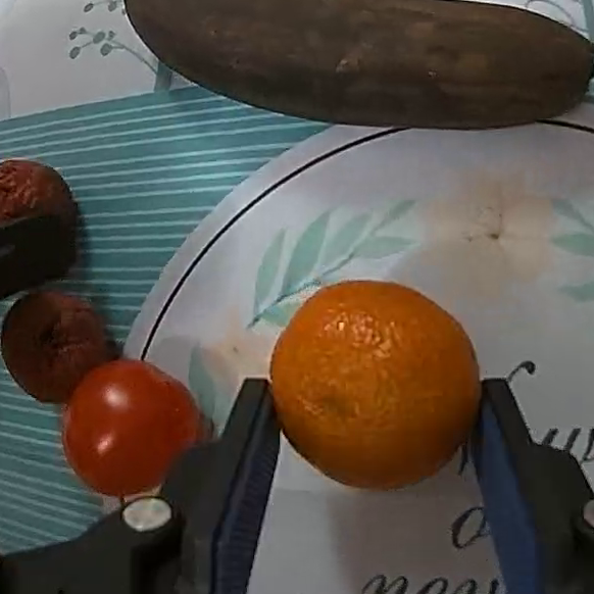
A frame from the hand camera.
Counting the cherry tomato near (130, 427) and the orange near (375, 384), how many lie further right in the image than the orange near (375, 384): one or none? None.
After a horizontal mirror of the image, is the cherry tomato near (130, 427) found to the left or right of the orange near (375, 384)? Right.
